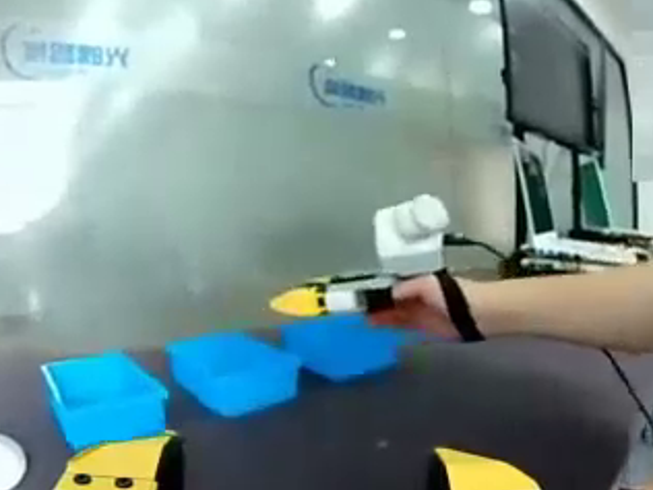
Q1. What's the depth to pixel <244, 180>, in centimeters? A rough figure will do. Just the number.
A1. 84

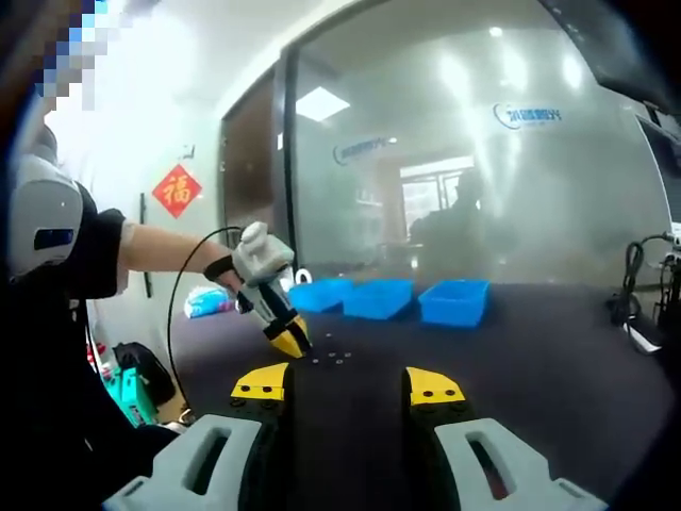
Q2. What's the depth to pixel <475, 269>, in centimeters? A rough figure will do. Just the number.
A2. 62

